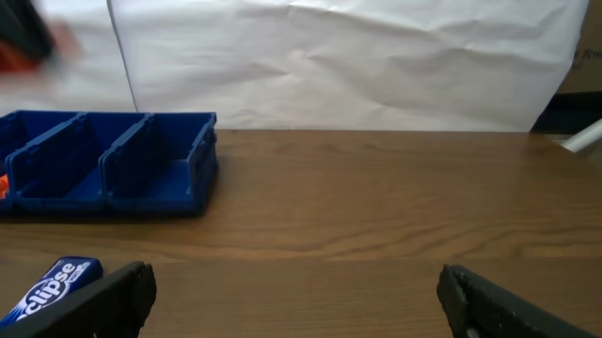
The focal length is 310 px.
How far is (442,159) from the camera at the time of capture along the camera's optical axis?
0.518m

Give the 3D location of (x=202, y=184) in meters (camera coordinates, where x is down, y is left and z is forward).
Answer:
(0.016, 0.121, 0.386)

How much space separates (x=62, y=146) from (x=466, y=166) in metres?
0.586

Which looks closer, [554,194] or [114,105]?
[554,194]

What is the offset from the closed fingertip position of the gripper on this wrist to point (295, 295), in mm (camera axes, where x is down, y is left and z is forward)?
(83, 4, 183)

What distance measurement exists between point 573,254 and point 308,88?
43.8 centimetres

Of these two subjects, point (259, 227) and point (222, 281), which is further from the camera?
point (259, 227)

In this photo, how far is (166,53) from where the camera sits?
20.53 inches

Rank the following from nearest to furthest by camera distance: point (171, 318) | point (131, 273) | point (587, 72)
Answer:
point (131, 273) → point (171, 318) → point (587, 72)

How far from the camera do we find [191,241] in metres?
0.340

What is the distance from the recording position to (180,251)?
328 millimetres

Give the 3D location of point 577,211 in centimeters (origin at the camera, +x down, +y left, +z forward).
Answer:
(5.2, -36.4, 40.1)

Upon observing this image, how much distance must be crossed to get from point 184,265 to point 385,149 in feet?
1.248

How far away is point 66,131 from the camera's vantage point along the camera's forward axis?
1.316 feet

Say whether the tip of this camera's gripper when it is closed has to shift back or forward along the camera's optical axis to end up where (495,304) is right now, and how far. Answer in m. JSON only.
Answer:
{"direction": "back", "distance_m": 0.028}

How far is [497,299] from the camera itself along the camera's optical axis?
7.1 cm

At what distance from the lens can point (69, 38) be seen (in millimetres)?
506

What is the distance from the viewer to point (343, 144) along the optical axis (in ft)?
1.840

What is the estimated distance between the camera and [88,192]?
411mm

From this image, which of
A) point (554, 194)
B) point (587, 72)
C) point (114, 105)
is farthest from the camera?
point (587, 72)

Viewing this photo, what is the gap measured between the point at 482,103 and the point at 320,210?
16.54 inches

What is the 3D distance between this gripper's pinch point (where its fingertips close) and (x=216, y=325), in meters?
0.197

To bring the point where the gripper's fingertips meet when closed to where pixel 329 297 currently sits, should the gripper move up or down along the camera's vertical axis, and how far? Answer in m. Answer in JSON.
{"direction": "down", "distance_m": 0.084}

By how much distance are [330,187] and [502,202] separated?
9.18 inches

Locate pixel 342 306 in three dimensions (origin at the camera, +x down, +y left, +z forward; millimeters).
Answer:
(120, -39, 273)

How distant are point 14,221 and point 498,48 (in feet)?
2.479

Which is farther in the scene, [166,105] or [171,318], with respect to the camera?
[166,105]
